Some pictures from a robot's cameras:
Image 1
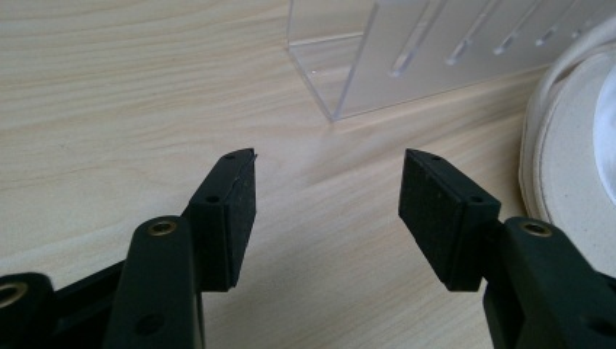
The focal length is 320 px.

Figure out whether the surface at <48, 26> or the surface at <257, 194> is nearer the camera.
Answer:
Of the surface at <257, 194> and the surface at <48, 26>, the camera is closer to the surface at <257, 194>.
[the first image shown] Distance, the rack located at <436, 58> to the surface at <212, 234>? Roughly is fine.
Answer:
The distance of the rack located at <436, 58> from the surface at <212, 234> is about 6 inches.
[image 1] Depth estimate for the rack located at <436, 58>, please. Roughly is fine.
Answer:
From where the picture was taken, the rack located at <436, 58> is about 6 inches away.
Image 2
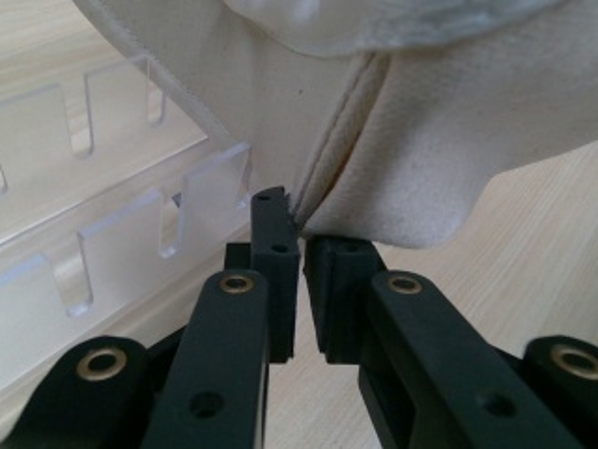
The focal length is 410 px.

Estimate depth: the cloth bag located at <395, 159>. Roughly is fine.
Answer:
The depth at the cloth bag located at <395, 159> is 3 inches.
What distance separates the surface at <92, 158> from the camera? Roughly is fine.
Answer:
The depth at the surface at <92, 158> is 7 inches.
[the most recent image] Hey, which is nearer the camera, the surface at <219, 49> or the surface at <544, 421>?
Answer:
Of the surface at <219, 49> and the surface at <544, 421>, the shallower in depth is the surface at <544, 421>.
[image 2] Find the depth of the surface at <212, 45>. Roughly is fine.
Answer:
Measured from the camera, the surface at <212, 45> is 5 inches away.
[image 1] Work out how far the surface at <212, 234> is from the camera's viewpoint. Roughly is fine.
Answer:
The surface at <212, 234> is at a depth of 3 inches.
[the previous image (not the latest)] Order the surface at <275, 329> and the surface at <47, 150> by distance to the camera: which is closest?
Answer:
Of the surface at <47, 150> and the surface at <275, 329>, the one nearer the lens is the surface at <275, 329>.
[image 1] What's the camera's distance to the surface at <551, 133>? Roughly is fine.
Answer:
In camera coordinates, the surface at <551, 133> has a depth of 6 inches.
